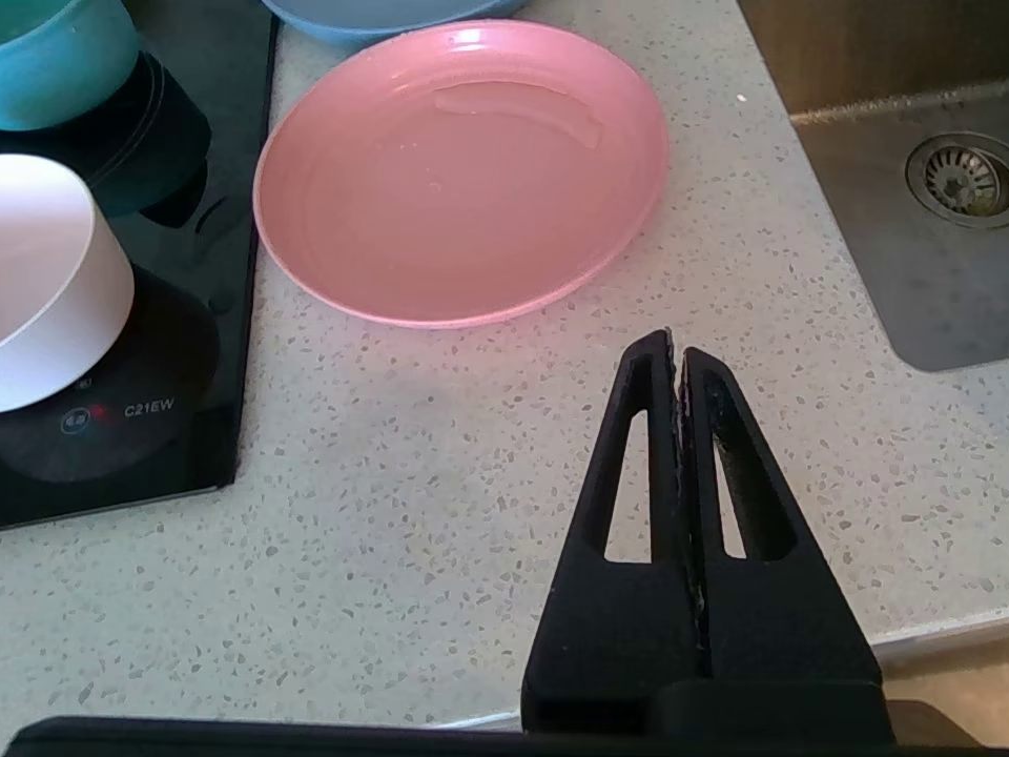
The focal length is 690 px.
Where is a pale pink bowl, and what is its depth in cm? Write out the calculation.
Position in the image: (464, 164)
Opposite edges: (255, 206), (666, 143)
Apparent size = sqrt((666 - 255)**2 + (206 - 143)**2) = 416 px
Real size ~ 19.8 cm
Depth = focal length * real size / apparent size = 690 * 19.8 / 416 = 32.8 cm
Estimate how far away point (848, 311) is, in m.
0.300
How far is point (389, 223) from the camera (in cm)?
33.7
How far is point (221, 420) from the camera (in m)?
0.289
